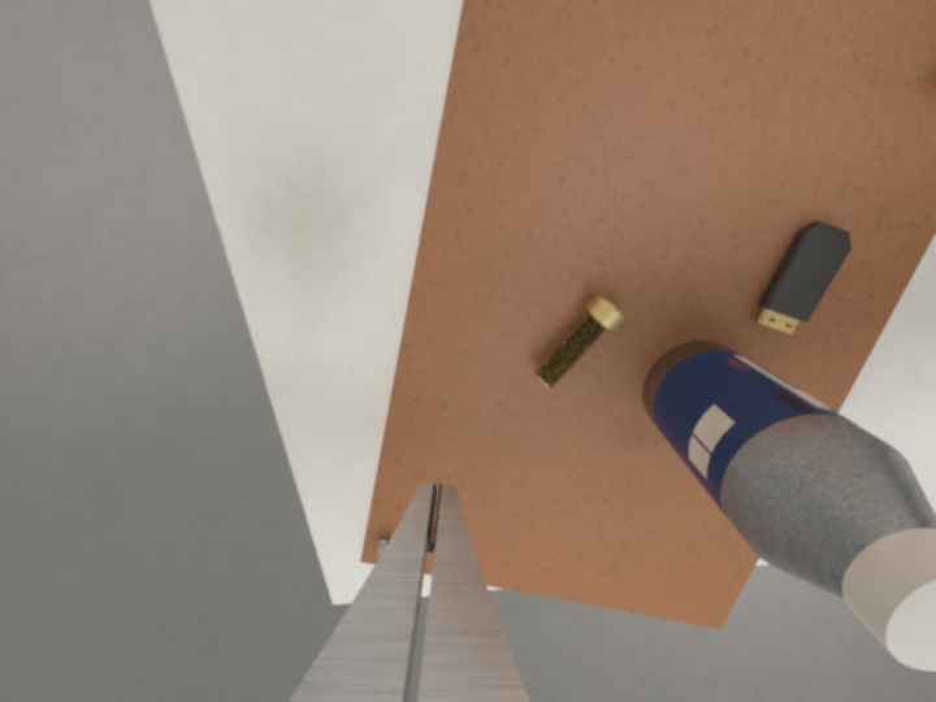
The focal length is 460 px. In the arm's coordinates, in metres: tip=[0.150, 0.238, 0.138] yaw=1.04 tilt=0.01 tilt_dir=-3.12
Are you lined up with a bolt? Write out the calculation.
Bolt: pixel (581, 339)
Where the gripper would land: (453, 369)
Error right in the picture ≈ 0.058 m
Error up in the picture ≈ 0.020 m
Picture right, in the arm's axes = (cos(yaw), sin(yaw)) = (cos(1.04), sin(1.04)) = (0.506, 0.862)
Picture up, in the arm's axes = (-sin(yaw), cos(yaw)) = (-0.862, 0.506)
Move = error right * picture right + error up * picture up = 0.058 * (0.506, 0.862) + 0.020 * (-0.862, 0.506) = (0.012, 0.060) m
Goal = tip + move = (0.150, 0.238) + (0.012, 0.060) = (0.162, 0.298) m
Length of the move = sqrt(0.012^2 + 0.060^2) = 0.061 m
Lined up (within 0.02 m)? 0.061 >= 0.02, so no
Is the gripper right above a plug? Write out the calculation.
Plug: pixel (804, 276)
Where the gripper would land: (453, 369)
Error right in the picture ≈ 0.153 m
Error up in the picture ≈ 0.048 m
Picture right, in the arm's axes = (cos(yaw), sin(yaw)) = (cos(1.04), sin(1.04)) = (0.506, 0.862)
Picture up, in the arm's axes = (-sin(yaw), cos(yaw)) = (-0.862, 0.506)
Move = error right * picture right + error up * picture up = 0.153 * (0.506, 0.862) + 0.048 * (-0.862, 0.506) = (0.036, 0.156) m
Goal = tip + move = (0.150, 0.238) + (0.036, 0.156) = (0.186, 0.394) m
Length of the move = sqrt(0.036^2 + 0.156^2) = 0.160 m
Lined up (within 0.02 m)? 0.160 >= 0.02, so no
